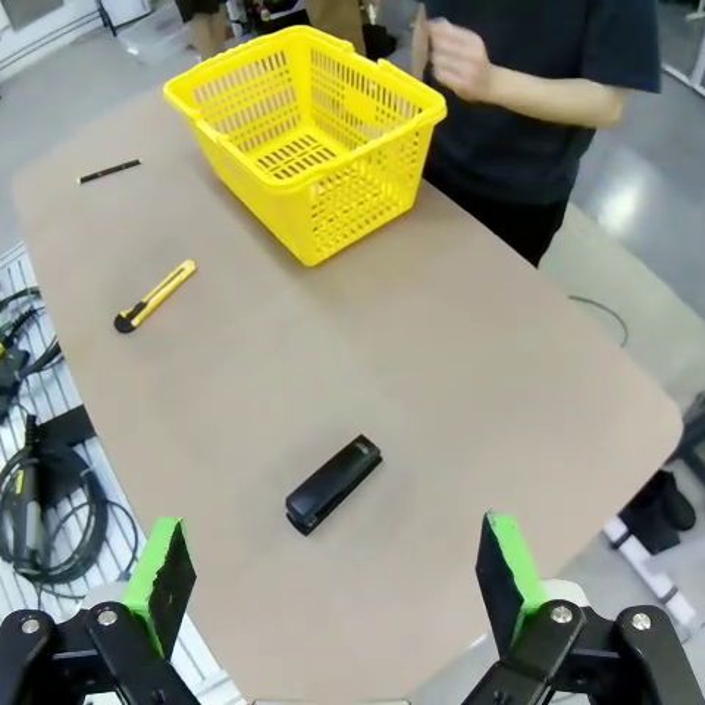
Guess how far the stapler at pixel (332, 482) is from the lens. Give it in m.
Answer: approximately 0.527 metres
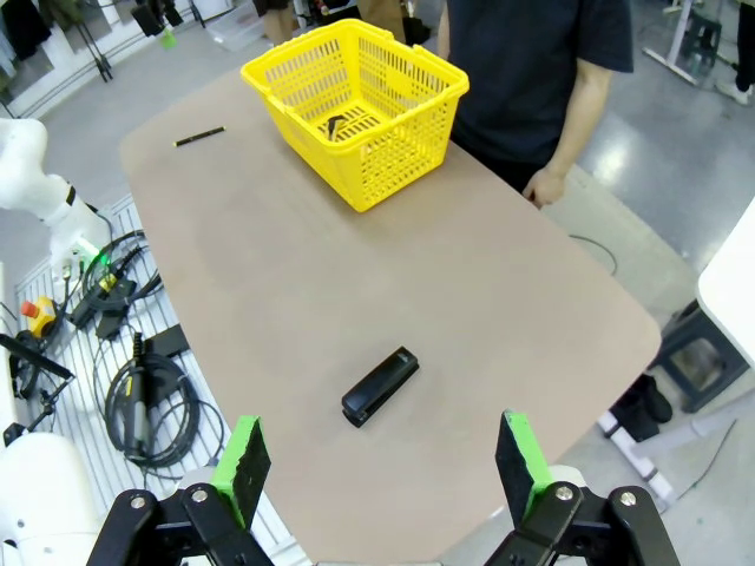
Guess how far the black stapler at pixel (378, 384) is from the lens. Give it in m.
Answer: approximately 0.530 metres
